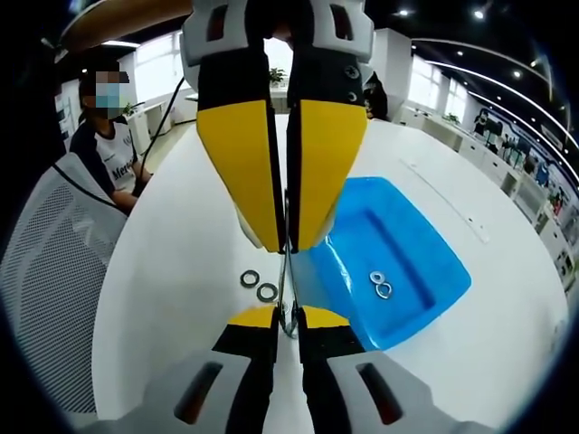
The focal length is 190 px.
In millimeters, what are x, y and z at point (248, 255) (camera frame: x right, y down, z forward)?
(-44, 35, 190)

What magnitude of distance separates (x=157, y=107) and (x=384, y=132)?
4.103m

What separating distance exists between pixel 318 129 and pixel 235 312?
0.493 ft

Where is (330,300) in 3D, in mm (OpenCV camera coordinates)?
(32, 66, 147)

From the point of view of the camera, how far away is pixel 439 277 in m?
0.142

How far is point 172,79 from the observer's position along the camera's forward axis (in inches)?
103.38

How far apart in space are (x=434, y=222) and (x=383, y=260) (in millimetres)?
143

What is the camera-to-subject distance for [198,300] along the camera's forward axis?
148mm

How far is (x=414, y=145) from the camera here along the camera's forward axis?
54.5 centimetres

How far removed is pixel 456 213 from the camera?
0.862ft

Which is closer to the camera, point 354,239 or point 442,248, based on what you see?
point 442,248

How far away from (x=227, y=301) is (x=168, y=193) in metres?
0.221

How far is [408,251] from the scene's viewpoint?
0.184m

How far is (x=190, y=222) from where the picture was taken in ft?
0.722

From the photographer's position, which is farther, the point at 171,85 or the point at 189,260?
the point at 171,85

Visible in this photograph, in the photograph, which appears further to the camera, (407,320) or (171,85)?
(171,85)

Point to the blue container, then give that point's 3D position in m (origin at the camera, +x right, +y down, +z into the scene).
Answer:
[416, 243], at (0.134, 0.024, 0.173)

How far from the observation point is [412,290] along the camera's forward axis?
0.519 feet
